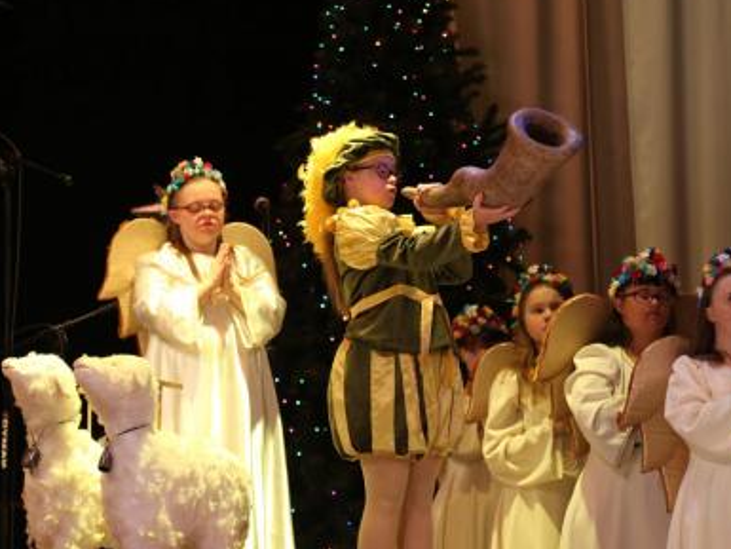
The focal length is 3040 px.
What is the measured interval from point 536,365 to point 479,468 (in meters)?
0.96

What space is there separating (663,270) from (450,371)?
3.87ft

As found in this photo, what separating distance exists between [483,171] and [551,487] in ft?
7.79

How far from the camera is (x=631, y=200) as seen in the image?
13.9 metres

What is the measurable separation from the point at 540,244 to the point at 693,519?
468 cm

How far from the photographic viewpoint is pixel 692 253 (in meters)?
12.8

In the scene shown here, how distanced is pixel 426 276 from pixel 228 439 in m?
1.12

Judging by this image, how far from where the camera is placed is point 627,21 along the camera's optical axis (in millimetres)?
13411

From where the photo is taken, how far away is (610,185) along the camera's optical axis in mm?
13905

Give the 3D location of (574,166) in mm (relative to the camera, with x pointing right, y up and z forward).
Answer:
(943, 489, 13710)

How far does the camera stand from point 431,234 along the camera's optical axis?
8754 mm

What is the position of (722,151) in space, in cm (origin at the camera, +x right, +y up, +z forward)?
(149, 51, 1265)

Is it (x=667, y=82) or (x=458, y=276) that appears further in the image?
(x=667, y=82)

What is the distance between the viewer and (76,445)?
8.54 metres

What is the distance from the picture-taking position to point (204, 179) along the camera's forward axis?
32.4 feet

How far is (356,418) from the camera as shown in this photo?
8975mm

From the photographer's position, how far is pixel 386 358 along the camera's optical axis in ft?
29.6

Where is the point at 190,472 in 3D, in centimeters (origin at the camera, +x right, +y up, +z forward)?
(-47, -53, 818)

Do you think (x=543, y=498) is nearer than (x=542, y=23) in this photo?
Yes

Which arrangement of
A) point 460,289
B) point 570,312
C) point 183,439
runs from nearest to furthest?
point 183,439 → point 570,312 → point 460,289

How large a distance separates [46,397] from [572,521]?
2183 millimetres

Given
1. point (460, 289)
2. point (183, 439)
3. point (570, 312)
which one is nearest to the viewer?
point (183, 439)
